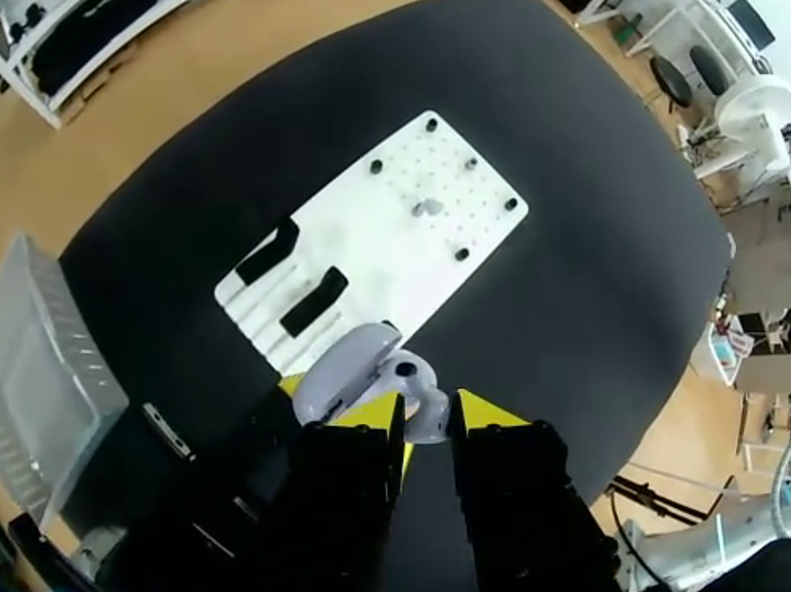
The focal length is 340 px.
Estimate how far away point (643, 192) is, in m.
0.433
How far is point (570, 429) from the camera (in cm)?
34.5
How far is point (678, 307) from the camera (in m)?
0.422
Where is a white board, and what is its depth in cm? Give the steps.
Pixel: (402, 265)
Opposite edges: (316, 195), (429, 317)
Span in the image = √((429 − 316)² + (317 − 195)²) = 166 px
Physical span ≈ 15.9 cm
Distance = focal length × physical span / span in the image = 340 × 15.9 / 166 = 32.6 cm
